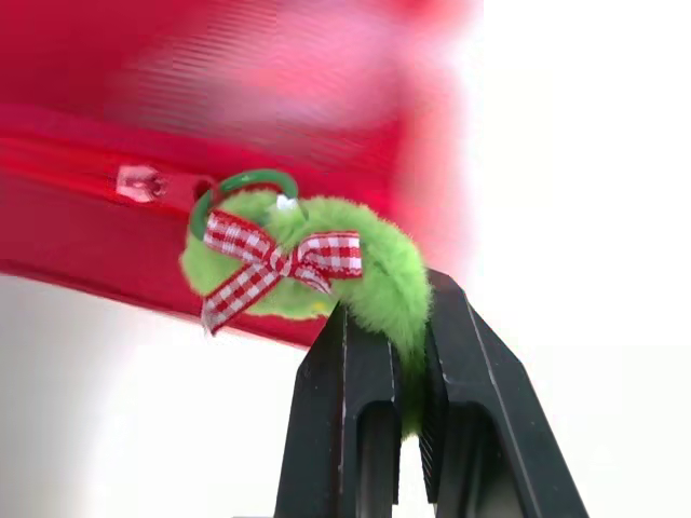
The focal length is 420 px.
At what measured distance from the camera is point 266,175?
0.315 ft

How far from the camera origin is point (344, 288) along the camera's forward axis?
71 millimetres

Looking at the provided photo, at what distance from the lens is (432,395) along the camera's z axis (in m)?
0.062

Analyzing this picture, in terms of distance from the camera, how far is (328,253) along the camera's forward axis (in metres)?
0.072

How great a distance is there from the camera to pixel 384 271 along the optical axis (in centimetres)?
7.0

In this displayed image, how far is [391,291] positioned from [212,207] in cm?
4.7

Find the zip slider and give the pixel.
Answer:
(137, 181)

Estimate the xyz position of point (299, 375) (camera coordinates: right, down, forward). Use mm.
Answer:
(-7, 18, 63)

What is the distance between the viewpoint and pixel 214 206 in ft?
0.302

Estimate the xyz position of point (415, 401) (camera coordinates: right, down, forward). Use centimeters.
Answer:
(1.1, 2.2, 6.5)

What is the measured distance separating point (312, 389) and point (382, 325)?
0.015 m

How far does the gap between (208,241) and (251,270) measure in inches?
0.43

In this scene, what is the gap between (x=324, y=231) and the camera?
77 millimetres

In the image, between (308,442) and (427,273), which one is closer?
(308,442)

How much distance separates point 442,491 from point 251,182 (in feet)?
0.236

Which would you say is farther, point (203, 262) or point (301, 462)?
point (203, 262)

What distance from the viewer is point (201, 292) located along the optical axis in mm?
94

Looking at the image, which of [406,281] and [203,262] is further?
[203,262]
